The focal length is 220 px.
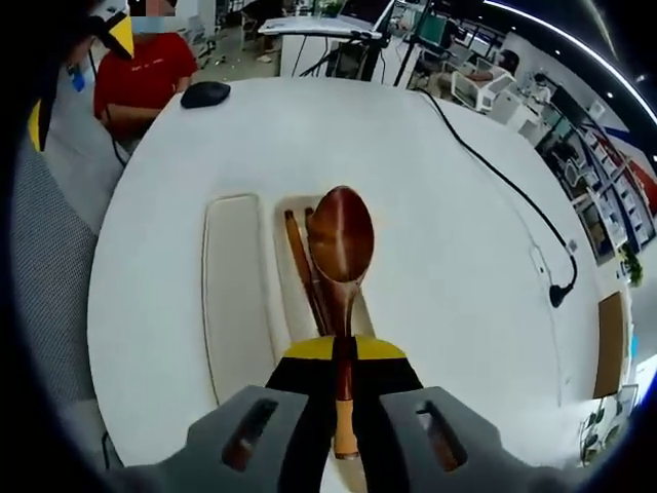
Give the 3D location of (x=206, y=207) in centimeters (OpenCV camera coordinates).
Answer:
(-12.7, -3.0, 17.7)

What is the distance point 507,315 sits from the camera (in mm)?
180

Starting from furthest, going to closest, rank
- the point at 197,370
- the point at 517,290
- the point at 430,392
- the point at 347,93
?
the point at 347,93 → the point at 517,290 → the point at 197,370 → the point at 430,392

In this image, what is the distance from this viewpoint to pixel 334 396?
0.060m

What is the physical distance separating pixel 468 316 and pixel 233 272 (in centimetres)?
21.3

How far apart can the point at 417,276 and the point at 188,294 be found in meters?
0.195

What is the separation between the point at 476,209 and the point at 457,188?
0.128 ft

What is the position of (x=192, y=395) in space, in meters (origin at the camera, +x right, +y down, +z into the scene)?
(-0.109, 0.115, 0.100)

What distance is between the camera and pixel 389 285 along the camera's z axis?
175 millimetres

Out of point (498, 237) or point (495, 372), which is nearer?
point (495, 372)

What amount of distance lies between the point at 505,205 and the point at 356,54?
2.500 metres

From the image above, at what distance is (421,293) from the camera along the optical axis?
0.177 metres

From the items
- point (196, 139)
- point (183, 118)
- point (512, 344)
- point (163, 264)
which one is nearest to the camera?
point (163, 264)

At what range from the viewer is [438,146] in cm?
30.6

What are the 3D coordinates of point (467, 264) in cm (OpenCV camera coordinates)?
(13.5, 2.6, 20.2)

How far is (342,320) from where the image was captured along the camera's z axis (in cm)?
12.0

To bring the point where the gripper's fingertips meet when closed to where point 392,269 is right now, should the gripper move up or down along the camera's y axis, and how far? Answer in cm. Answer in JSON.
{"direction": "up", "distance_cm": 3.0}

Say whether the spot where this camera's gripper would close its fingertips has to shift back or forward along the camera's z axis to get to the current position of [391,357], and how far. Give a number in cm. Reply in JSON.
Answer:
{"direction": "back", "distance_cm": 4.8}

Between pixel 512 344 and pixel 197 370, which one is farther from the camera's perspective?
pixel 512 344

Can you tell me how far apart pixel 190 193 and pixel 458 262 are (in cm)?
28.5

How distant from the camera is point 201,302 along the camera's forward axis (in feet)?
0.452

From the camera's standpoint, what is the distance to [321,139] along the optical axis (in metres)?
0.253

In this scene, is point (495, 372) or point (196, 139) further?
point (196, 139)

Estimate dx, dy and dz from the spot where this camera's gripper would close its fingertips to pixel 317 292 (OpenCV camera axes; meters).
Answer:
(-0.028, -0.017, 0.028)

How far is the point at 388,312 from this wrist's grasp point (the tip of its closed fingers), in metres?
0.045

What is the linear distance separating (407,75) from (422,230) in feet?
6.666

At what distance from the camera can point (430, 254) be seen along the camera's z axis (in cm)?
19.8
